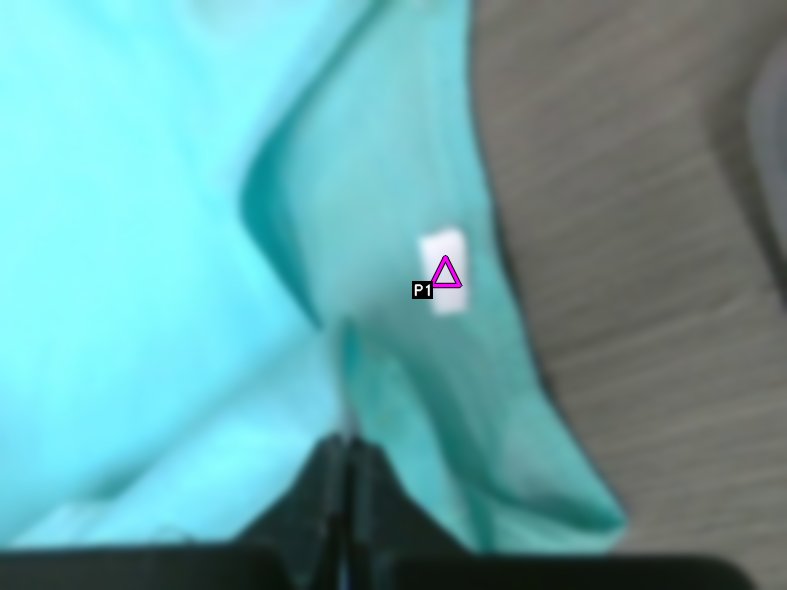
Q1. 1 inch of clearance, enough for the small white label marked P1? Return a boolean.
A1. true

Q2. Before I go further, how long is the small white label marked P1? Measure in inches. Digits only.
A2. 1.0

